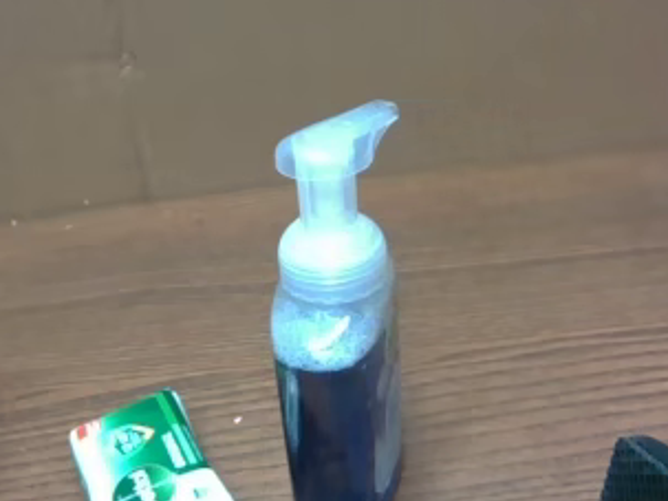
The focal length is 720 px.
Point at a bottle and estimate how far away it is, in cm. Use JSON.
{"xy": [336, 307], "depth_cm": 26.4}
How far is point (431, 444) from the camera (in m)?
0.34
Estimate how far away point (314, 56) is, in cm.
58.3
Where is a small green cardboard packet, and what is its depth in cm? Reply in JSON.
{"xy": [159, 497], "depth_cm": 29.9}
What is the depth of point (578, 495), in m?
0.31
